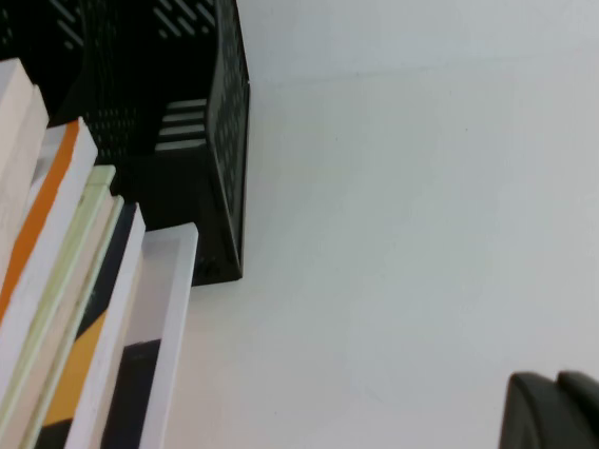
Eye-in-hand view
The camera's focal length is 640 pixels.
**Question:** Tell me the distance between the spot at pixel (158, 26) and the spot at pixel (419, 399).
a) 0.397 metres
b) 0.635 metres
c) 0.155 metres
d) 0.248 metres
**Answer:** a

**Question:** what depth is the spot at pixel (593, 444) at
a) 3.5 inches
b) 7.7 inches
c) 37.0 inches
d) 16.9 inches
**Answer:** a

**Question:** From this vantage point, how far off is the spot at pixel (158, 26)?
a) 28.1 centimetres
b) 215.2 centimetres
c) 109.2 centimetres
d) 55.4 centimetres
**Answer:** d

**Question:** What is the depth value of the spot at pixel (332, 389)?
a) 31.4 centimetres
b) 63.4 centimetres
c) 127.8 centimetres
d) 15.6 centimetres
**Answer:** a

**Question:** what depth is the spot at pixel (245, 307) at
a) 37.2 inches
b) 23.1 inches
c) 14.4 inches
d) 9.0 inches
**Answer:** c

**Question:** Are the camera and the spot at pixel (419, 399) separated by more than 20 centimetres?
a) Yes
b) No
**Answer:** a

